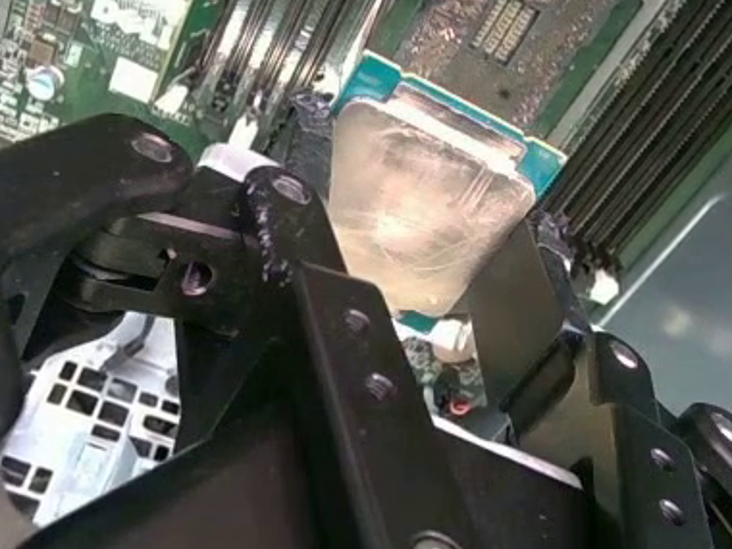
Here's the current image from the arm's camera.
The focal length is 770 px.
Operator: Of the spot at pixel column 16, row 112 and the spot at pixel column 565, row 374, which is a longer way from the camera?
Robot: spot at pixel column 16, row 112
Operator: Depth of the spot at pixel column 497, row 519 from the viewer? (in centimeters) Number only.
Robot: 8.1
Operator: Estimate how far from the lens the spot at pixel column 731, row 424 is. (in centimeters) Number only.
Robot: 11.5
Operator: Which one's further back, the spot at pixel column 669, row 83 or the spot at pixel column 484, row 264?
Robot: spot at pixel column 669, row 83
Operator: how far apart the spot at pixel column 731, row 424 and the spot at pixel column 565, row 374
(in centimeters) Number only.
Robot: 2.5
